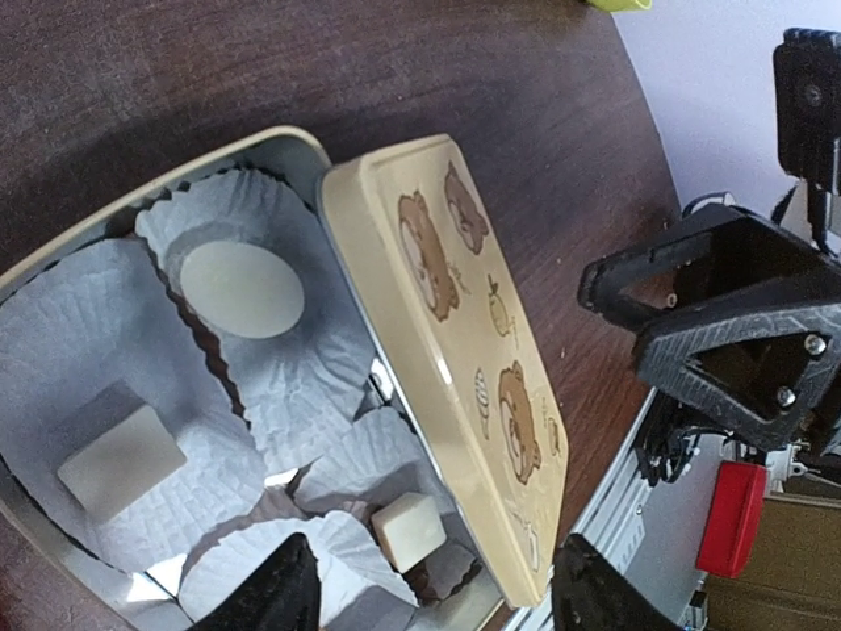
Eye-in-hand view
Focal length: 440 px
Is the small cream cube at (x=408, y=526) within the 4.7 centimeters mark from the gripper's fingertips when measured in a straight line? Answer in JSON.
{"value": false}
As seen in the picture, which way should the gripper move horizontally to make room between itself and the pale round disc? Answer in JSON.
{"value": "right"}
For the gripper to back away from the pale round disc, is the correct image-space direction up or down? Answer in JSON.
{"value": "down"}
